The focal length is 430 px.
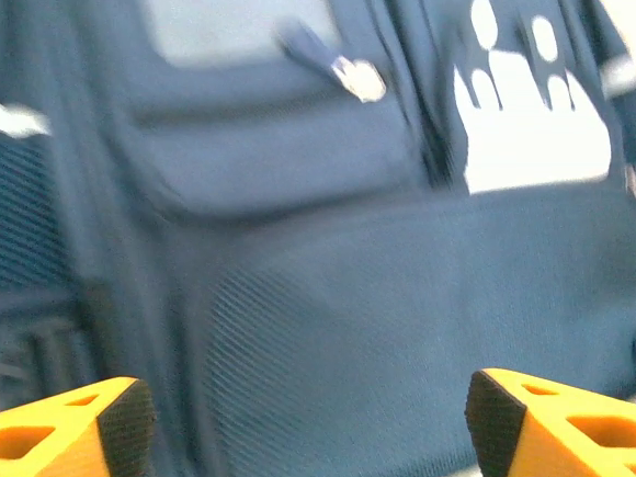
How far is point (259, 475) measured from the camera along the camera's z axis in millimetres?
146

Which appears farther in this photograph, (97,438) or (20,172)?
(20,172)

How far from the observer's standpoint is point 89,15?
16.1cm

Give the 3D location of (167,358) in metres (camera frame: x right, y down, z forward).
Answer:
(-0.054, 0.043, 0.152)

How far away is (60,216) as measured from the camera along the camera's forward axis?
0.502 ft

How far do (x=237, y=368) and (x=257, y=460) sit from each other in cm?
3.2

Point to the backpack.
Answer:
(318, 305)

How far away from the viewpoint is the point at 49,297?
0.148m

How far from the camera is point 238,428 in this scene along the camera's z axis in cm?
14.5

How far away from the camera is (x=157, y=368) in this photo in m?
0.151

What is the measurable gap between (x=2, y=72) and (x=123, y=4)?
0.052 metres

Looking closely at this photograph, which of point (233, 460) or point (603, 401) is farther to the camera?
point (233, 460)

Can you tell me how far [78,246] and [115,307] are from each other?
27mm

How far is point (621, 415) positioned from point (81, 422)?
0.089m

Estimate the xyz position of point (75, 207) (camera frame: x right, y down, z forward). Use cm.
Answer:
(-9.0, -1.1, 15.5)

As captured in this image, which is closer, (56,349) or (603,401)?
(603,401)

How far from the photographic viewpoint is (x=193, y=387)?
14.6 cm

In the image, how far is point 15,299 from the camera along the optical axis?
14.3 cm
